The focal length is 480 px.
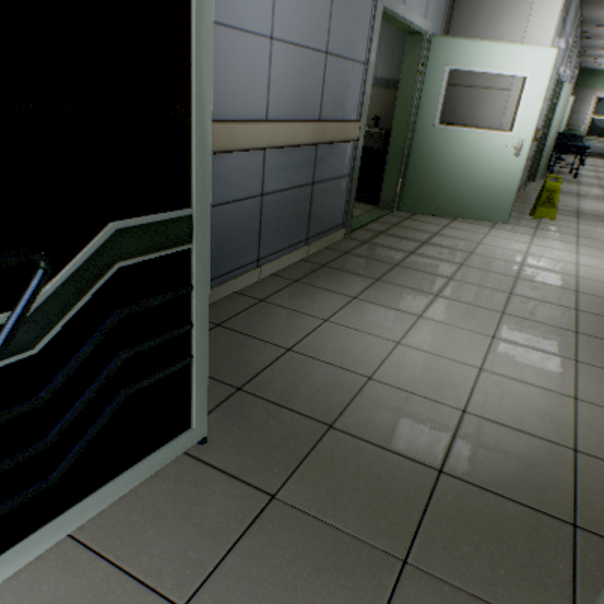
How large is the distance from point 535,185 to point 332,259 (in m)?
8.13

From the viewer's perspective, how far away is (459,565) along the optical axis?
153 centimetres

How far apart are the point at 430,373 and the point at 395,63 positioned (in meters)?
5.44

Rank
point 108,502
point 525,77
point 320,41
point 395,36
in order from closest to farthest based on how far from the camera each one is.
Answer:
1. point 108,502
2. point 320,41
3. point 525,77
4. point 395,36

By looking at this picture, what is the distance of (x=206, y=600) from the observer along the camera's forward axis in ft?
4.40

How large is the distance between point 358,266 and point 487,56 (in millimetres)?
3350

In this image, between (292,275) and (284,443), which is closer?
(284,443)

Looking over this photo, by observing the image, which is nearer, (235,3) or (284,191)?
(235,3)

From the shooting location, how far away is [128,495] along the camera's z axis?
167cm

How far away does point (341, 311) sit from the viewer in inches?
131

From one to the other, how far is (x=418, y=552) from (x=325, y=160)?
3408mm

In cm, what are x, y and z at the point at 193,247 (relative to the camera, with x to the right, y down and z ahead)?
(-36, -18, 160)

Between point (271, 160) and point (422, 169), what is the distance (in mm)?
3338

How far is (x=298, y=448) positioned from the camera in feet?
6.50

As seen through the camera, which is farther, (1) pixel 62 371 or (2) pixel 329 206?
(2) pixel 329 206

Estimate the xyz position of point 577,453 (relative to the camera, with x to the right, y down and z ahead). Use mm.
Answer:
(1242, 686, 2141)

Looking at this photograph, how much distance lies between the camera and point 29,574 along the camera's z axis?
136cm

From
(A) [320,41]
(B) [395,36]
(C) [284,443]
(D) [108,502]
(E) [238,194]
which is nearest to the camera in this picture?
(D) [108,502]

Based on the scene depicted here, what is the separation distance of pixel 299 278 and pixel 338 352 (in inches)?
46.6

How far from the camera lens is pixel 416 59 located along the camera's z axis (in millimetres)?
5829

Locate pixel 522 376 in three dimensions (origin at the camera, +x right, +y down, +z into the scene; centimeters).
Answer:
(126, 43, 274)

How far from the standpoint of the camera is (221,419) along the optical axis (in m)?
2.11

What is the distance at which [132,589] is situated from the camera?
1.35 m
